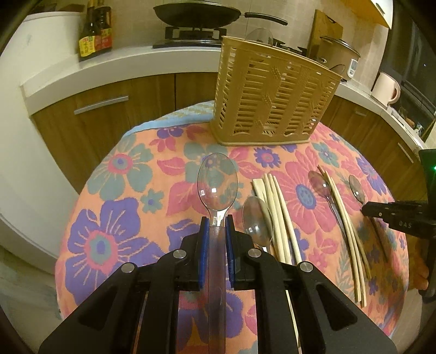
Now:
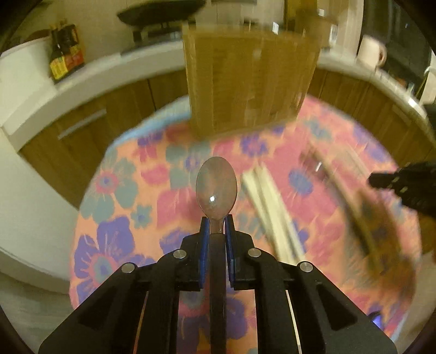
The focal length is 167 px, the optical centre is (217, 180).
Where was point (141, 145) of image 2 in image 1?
[160, 136]
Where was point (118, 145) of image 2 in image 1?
[137, 131]
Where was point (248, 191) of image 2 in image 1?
[257, 197]
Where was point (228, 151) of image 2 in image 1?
[243, 157]
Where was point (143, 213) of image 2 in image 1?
[153, 198]
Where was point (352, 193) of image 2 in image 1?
[350, 215]
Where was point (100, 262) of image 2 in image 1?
[98, 239]
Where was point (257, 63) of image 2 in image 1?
[285, 82]
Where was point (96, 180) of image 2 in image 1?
[110, 159]
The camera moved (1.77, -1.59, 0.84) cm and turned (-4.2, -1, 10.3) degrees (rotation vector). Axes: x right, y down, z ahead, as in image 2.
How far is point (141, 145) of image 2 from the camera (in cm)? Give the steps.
Match in image 1: (160, 136)
Lens distortion: too large to triangulate
Depth ≈ 21.9 cm
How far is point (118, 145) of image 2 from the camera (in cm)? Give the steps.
Match in image 1: (137, 131)
Lens distortion: too large to triangulate
Depth ≈ 22.0 cm
